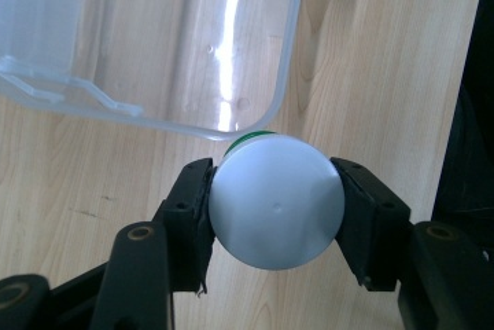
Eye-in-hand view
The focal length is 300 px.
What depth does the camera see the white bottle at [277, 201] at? 3.4 inches
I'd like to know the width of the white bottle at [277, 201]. 1.6 inches
